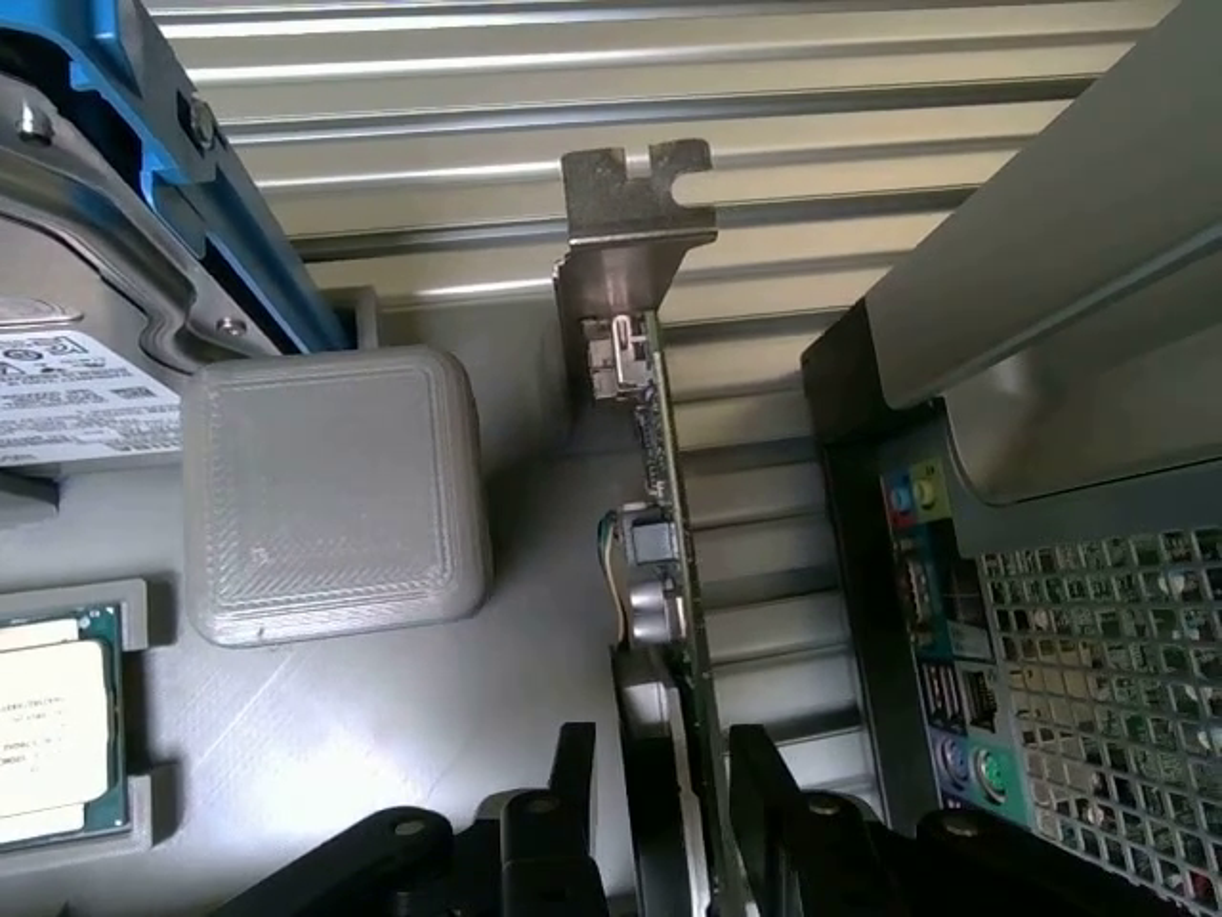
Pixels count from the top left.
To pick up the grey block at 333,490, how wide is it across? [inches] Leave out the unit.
1.1
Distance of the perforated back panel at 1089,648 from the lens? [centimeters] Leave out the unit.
14.5
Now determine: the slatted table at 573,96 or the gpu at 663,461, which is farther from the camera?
slatted table
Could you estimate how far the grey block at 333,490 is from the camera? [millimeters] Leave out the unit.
71
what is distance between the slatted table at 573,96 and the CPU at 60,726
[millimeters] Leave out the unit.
230
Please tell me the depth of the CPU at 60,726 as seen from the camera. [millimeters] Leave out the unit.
177
